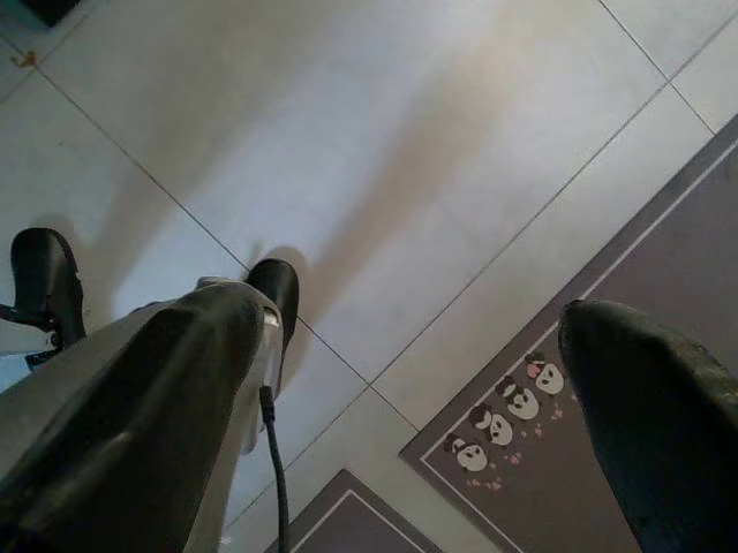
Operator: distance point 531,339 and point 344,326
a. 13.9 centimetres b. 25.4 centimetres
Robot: b.
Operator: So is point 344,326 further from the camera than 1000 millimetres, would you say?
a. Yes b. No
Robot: b.
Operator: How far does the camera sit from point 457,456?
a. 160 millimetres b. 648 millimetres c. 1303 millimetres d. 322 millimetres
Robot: b.
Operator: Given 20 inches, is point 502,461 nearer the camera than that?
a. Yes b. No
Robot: b.
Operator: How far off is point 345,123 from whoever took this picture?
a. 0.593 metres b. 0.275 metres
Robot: a.
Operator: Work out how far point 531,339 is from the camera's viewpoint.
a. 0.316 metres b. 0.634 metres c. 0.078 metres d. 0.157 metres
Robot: b.
